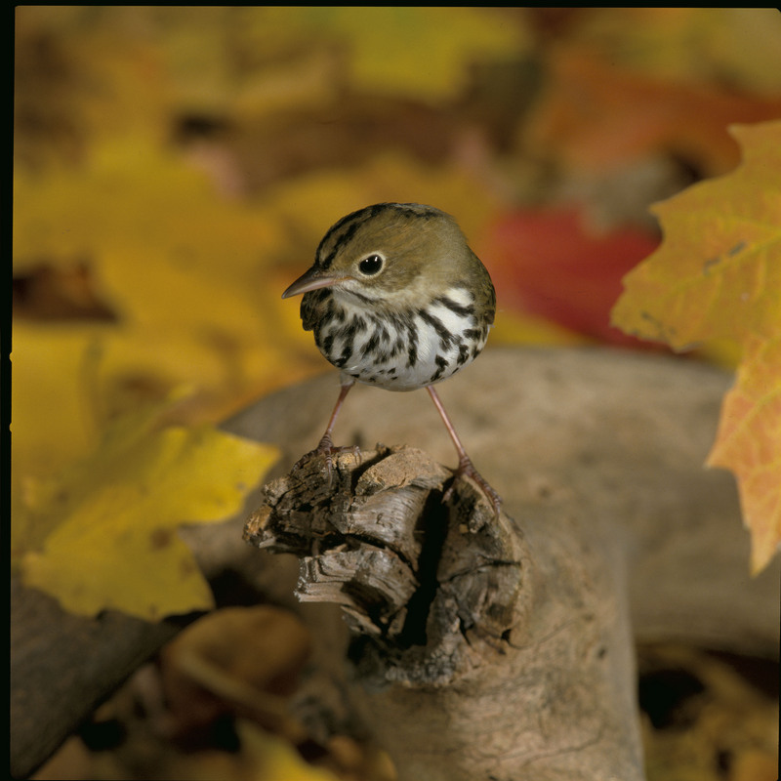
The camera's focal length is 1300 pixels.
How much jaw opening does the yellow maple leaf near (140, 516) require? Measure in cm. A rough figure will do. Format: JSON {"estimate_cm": 8}
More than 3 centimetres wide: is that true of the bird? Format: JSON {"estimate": true}
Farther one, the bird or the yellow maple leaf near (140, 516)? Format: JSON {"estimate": "yellow maple leaf"}
